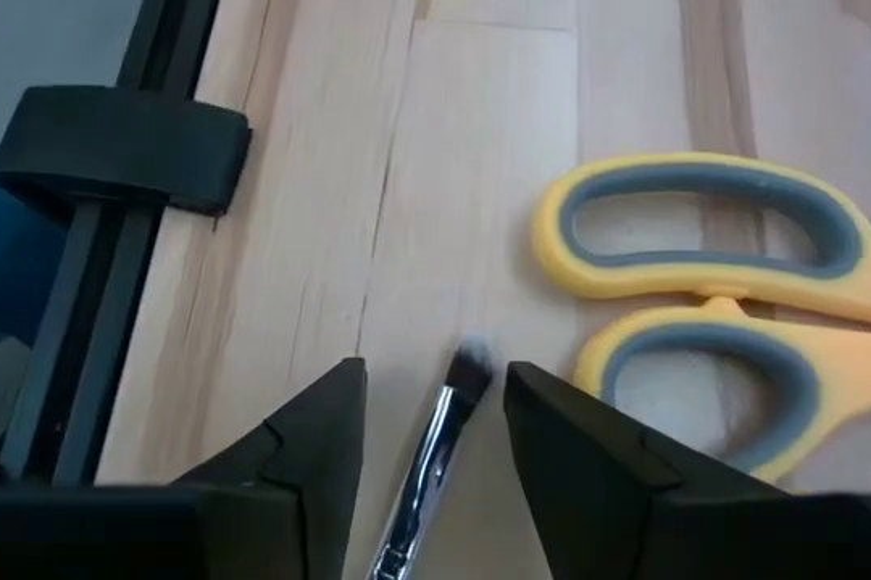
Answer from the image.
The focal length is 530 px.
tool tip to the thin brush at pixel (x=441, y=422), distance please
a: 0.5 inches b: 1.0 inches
a
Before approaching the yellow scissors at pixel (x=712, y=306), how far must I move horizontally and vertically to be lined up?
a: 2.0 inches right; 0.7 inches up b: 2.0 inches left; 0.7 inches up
a
